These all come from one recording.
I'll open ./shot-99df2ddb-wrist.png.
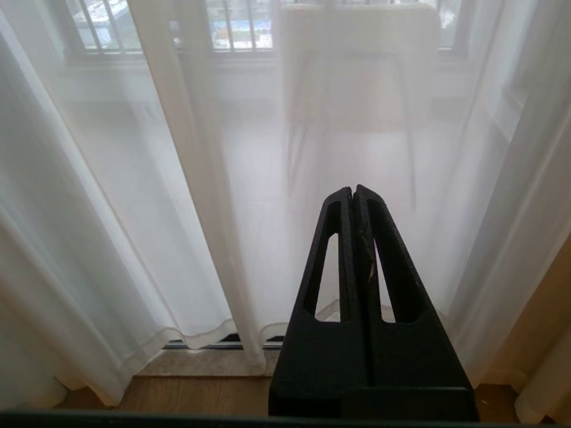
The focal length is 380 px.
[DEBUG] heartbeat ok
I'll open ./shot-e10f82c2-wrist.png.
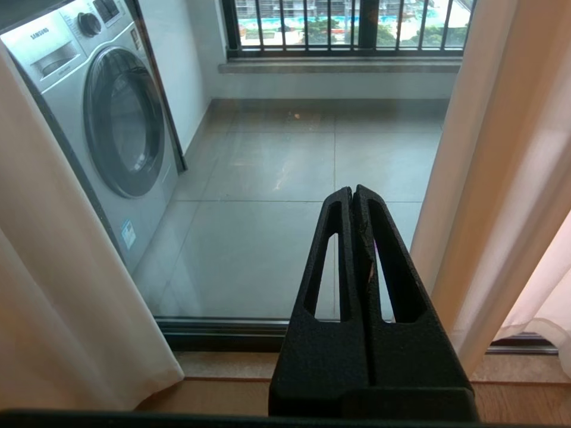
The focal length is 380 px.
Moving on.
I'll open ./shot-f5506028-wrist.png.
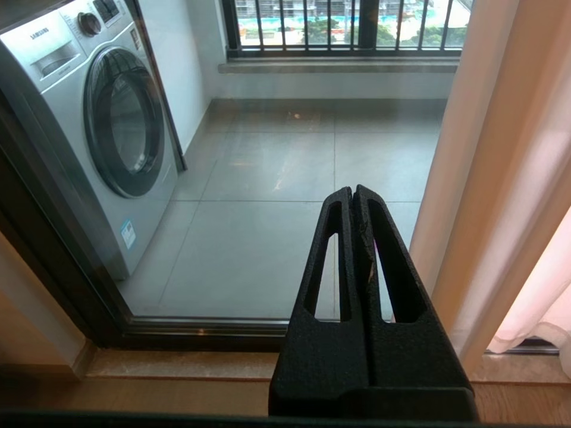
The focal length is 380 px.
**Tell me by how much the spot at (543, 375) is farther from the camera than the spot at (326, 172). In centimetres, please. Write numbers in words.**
twenty-six centimetres

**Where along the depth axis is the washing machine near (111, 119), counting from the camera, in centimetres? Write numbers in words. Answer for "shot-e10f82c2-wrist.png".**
one hundred eighteen centimetres

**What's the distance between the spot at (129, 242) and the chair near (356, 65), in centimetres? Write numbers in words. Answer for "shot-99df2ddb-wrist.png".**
fifty-eight centimetres

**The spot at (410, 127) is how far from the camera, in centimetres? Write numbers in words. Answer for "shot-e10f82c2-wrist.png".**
one hundred eighty-eight centimetres

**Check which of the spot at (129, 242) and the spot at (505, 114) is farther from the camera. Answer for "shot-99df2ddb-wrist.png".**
the spot at (129, 242)

